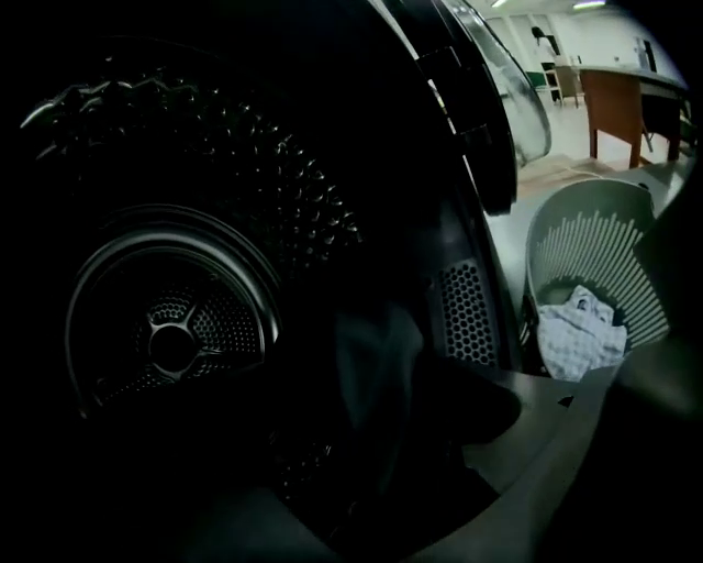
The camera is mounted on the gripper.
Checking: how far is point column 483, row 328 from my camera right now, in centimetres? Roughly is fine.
11 centimetres
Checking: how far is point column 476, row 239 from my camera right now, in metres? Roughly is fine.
0.12 metres
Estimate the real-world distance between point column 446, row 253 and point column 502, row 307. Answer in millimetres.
68 millimetres
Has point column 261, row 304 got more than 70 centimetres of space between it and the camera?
No
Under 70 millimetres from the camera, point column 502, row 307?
No
